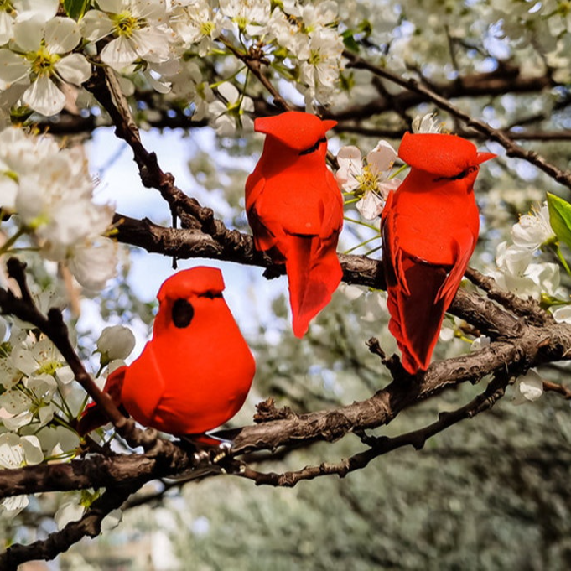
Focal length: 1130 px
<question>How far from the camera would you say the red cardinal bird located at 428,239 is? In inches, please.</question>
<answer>about 20.1 inches</answer>
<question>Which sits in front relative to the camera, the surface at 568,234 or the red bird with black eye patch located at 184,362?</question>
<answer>the red bird with black eye patch located at 184,362</answer>
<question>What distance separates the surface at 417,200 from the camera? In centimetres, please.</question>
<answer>about 52.3 centimetres</answer>
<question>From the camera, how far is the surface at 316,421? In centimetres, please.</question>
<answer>about 50.4 centimetres</answer>
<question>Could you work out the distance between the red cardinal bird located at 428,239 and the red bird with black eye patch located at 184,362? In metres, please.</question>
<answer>about 0.129 metres</answer>
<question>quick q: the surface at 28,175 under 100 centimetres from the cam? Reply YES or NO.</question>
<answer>YES</answer>
